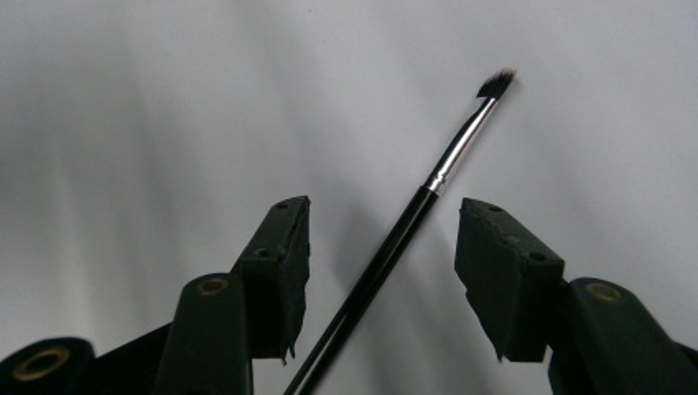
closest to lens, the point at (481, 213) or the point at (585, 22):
the point at (481, 213)
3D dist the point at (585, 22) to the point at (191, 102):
16 cm
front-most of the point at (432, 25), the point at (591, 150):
the point at (591, 150)
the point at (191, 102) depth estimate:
16 cm
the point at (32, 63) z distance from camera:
18 cm
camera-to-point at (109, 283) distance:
14 cm
